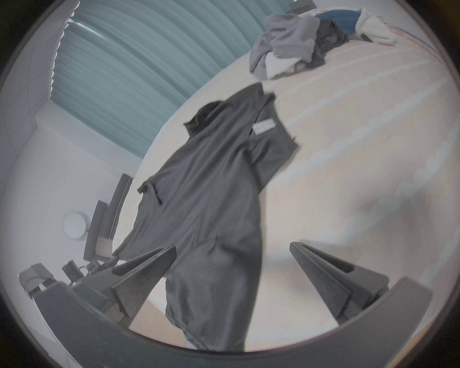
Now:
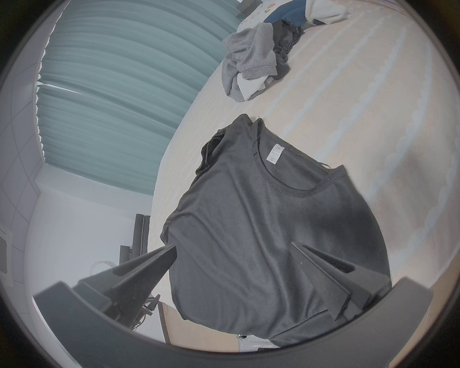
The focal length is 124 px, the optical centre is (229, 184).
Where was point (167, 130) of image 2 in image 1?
[178, 98]
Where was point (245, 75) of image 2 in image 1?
[276, 52]
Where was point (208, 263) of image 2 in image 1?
[169, 239]
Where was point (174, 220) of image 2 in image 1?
[154, 182]
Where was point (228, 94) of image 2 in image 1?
[252, 71]
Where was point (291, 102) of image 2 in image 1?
[318, 89]
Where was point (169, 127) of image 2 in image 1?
[181, 95]
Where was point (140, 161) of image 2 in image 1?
[141, 121]
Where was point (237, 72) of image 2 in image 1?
[268, 50]
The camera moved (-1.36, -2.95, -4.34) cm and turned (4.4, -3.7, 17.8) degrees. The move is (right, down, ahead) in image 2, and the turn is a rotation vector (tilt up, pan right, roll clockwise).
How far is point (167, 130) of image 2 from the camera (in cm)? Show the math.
In image 1: (178, 98)
Lens distortion: too large to triangulate
Depth ≈ 147.9 cm
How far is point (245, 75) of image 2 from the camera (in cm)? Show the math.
In image 1: (276, 52)
Lens distortion: too large to triangulate
Depth ≈ 23.2 cm
